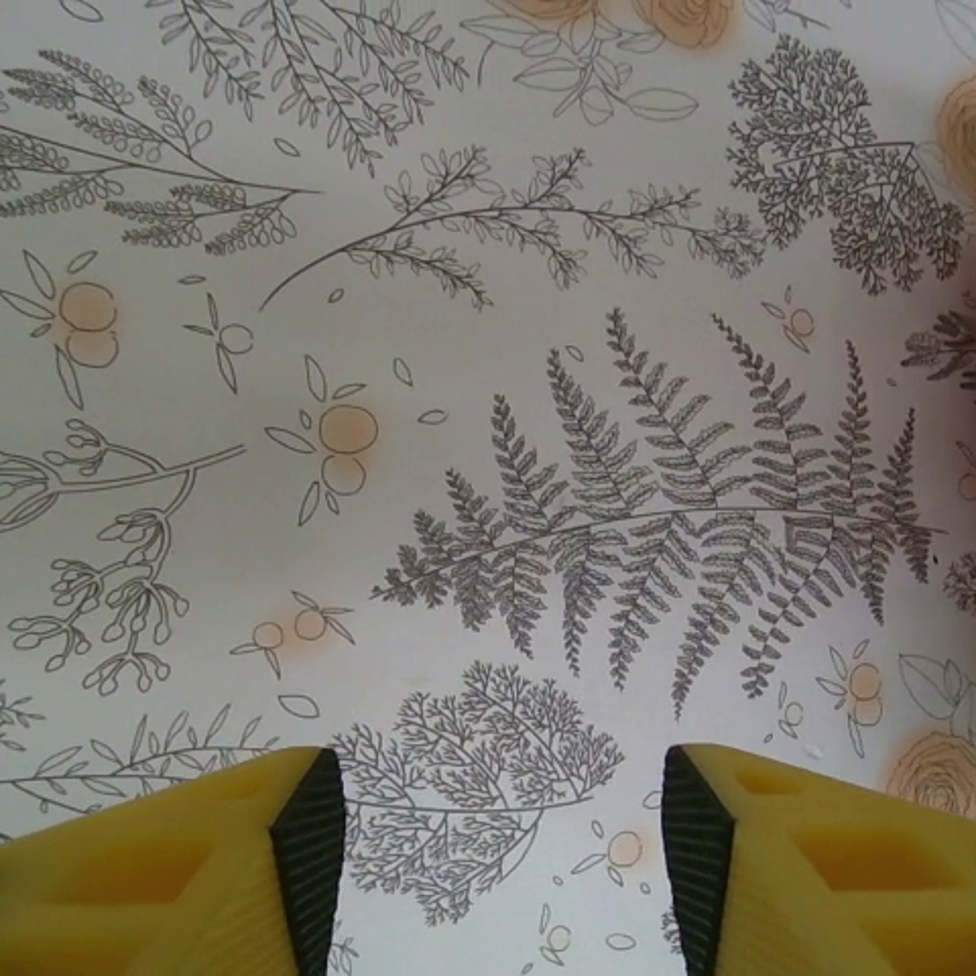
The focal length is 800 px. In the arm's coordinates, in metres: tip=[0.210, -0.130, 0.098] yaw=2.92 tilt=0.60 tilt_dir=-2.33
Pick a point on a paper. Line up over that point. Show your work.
Paper: pixel (497, 401)
Where the gripper would land: (371, 663)
Error right in the picture: about 0.030 m
Error up in the picture: about 0.059 m
Picture right, in the arm's axes = (cos(yaw), sin(yaw)) = (cos(2.92), sin(2.92)) = (-0.976, 0.220)
Picture up, in the arm's axes = (-sin(yaw), cos(yaw)) = (-0.220, -0.976)
Move = error right * picture right + error up * picture up = 0.030 * (-0.976, 0.220) + 0.059 * (-0.220, -0.976) = (-0.042, -0.051) m
New position = tip + move = (0.210, -0.130) + (-0.042, -0.051) = (0.168, -0.181) m
Distance to move = sqrt((-0.042)^2 + (-0.051)^2) = 0.066 m
Lined up before moving (within 0.02 m)? 0.066 >= 0.02, so no
